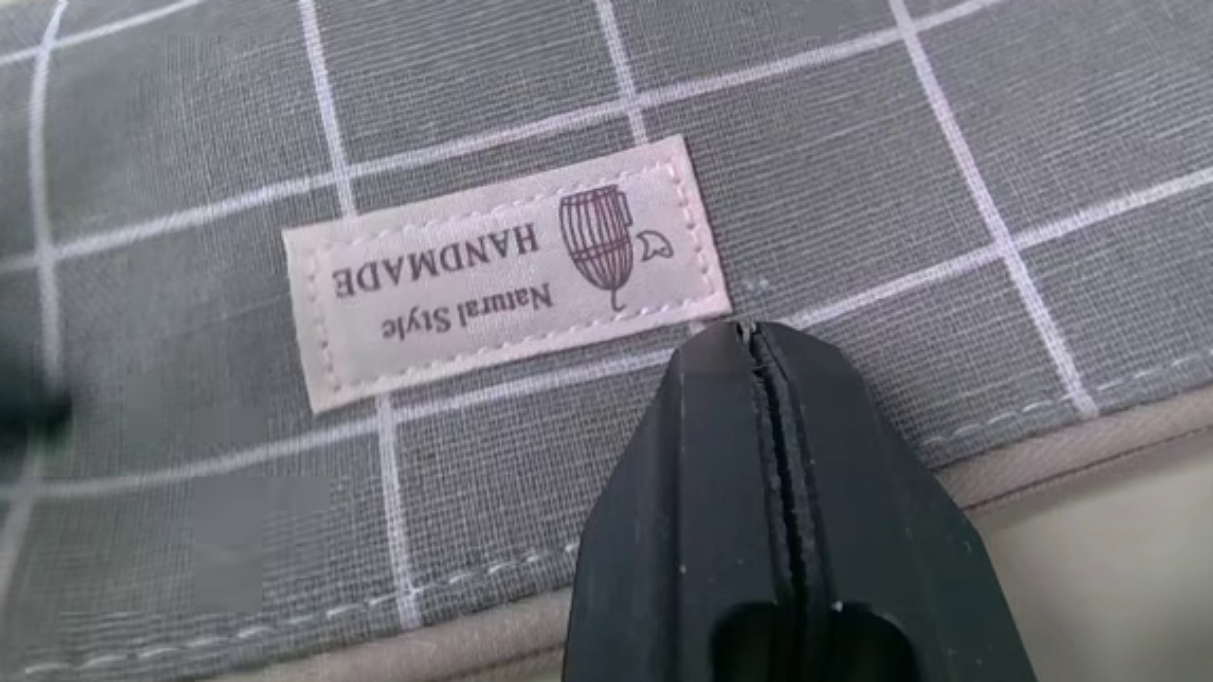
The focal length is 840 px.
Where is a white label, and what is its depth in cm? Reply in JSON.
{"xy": [500, 270], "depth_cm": 10.4}
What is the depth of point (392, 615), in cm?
8.8
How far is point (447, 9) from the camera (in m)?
0.12
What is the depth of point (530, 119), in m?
0.11
